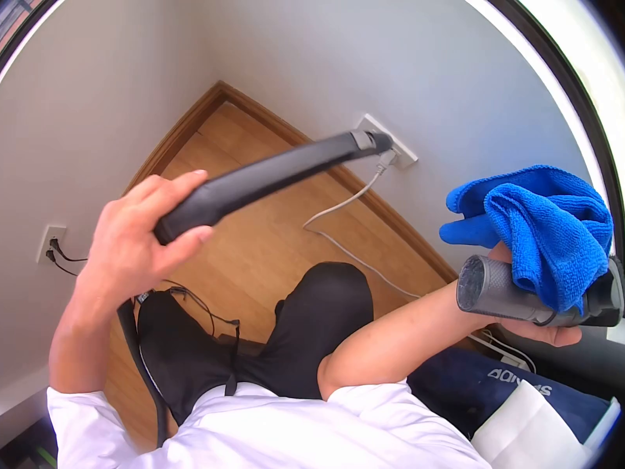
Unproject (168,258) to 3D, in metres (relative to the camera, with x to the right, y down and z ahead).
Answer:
(-0.125, 0.021, 0.183)

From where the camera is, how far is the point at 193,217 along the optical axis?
0.649ft

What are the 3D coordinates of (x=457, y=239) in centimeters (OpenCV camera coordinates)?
(18.4, 0.6, 26.7)

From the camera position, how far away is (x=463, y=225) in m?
0.245

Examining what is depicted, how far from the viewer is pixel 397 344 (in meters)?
0.229

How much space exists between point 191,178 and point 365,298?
0.316 metres

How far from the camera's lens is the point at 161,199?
0.169m

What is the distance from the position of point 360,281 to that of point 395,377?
7.01 inches

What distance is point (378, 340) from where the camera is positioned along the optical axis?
0.794ft

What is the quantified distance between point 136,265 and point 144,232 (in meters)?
0.028

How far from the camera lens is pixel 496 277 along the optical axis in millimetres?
116

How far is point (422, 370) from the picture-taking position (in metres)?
0.530

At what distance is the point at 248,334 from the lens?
2.230 feet

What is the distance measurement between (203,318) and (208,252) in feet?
0.691

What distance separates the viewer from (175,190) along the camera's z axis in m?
0.178

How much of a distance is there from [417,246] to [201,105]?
0.802 m

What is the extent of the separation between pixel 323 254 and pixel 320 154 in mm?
512

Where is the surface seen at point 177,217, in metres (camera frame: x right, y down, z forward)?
(-0.119, -0.015, 0.190)
